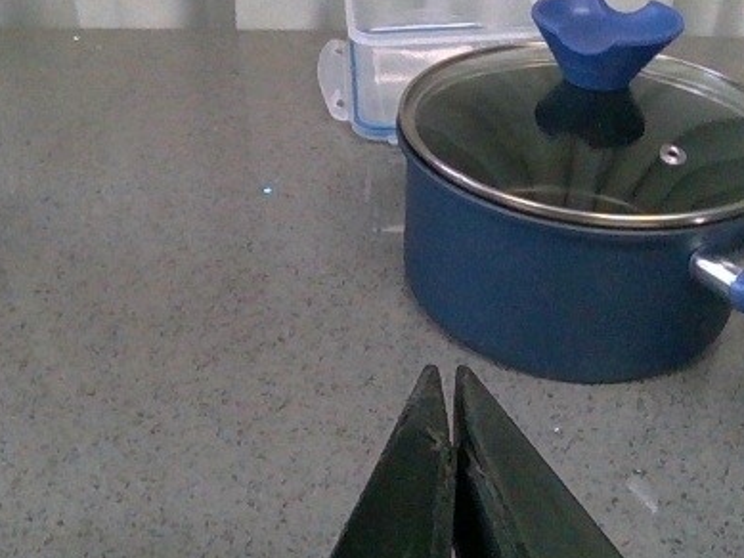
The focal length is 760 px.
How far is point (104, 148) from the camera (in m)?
0.51
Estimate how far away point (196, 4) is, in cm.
70.4
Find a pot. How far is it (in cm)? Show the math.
Location: (540, 272)
Edge pixels: (680, 16), (691, 360)
Size in the image = √((691 - 680)² + (360 - 16)²) = 344 px
Actual size ≈ 14.4 cm
Depth = focal length · actual size / size in the image = 760 · 14.4 / 344 = 31.8 cm
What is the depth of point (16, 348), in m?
0.35
